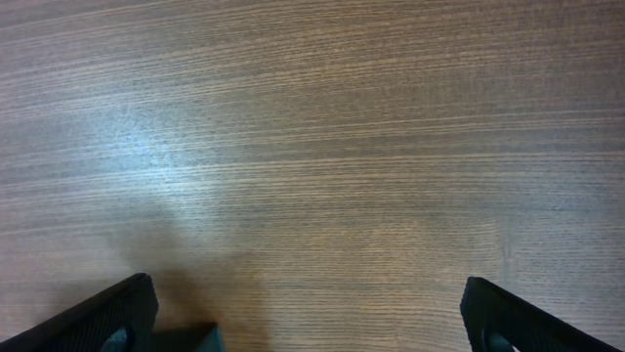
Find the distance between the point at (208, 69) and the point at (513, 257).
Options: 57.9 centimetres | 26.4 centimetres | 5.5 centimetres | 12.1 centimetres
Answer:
26.4 centimetres
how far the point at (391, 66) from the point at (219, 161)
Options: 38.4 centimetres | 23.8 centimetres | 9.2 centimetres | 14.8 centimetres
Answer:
14.8 centimetres
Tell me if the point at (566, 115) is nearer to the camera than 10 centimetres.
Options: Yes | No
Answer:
No
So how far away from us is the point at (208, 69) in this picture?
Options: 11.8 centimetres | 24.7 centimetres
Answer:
24.7 centimetres
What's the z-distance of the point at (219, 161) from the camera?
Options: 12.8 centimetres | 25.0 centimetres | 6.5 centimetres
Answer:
25.0 centimetres
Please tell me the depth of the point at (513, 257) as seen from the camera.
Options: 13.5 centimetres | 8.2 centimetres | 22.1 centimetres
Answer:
22.1 centimetres
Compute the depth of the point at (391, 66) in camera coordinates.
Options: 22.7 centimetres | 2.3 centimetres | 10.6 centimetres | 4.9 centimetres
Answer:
22.7 centimetres
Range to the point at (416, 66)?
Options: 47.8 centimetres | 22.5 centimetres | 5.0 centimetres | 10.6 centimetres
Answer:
22.5 centimetres
